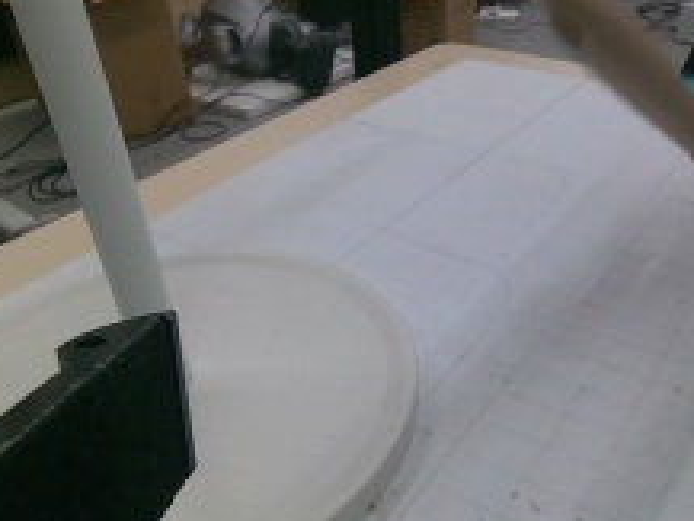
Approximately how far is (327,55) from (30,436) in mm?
2688

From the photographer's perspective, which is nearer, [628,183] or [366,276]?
[366,276]

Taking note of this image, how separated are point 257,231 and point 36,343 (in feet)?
0.460

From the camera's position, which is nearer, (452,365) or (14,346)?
(452,365)

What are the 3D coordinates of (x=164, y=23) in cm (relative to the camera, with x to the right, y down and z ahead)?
(-56.2, -74.5, 234.9)

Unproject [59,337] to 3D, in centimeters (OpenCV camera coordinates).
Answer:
(-13.0, 3.6, 33.9)

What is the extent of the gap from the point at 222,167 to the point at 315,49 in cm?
220.7

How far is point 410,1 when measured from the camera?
8.899 ft

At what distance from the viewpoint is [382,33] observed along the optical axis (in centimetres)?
165.7

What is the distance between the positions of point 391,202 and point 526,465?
0.228 m

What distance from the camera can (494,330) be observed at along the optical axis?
33.1 centimetres

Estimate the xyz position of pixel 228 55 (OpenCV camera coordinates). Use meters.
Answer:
(-0.429, -0.765, 2.751)

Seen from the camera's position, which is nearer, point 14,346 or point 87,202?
point 87,202

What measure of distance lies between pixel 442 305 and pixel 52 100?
198 mm

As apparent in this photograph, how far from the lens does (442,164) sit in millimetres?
495

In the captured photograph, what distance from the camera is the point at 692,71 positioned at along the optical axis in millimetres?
285

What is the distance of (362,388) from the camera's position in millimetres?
290

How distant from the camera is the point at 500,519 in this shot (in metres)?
0.239

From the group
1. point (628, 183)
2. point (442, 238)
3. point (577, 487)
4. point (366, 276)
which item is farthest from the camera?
point (628, 183)

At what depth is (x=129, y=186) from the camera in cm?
25.0

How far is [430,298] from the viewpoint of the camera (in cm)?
35.8

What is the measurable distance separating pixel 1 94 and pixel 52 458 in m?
2.935

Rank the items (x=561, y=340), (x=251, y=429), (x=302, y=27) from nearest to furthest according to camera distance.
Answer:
(x=251, y=429)
(x=561, y=340)
(x=302, y=27)
